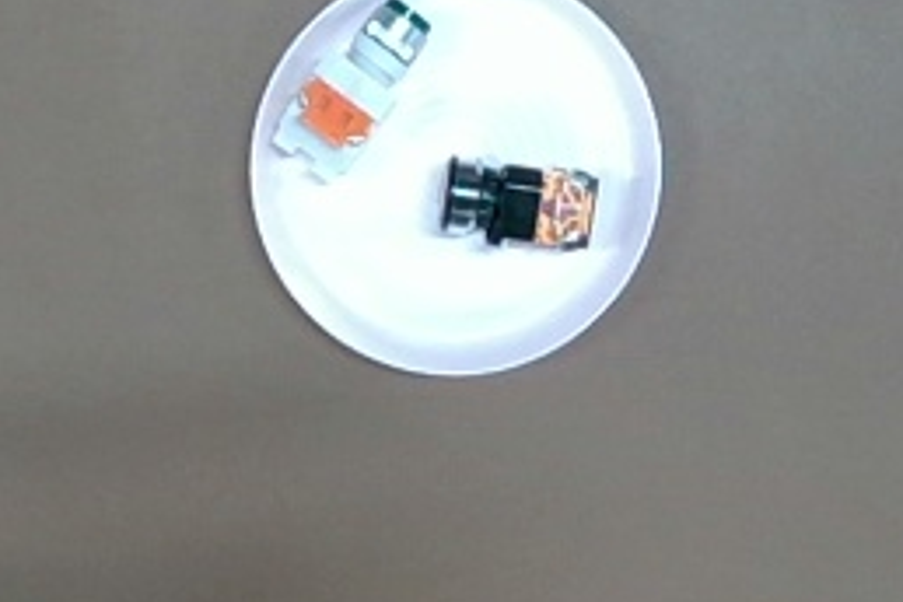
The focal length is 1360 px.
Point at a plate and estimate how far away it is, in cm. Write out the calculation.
Position in the image: (526, 82)
Endpoints: (250, 168), (659, 168)
Span in the image = 659 - 250 = 409 px
Actual span: about 18.6 cm
Distance = focal length * actual span / span in the image = 1360 * 18.6 / 409 = 61.8 cm
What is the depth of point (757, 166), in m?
0.623
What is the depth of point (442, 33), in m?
0.612
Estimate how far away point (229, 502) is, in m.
0.651
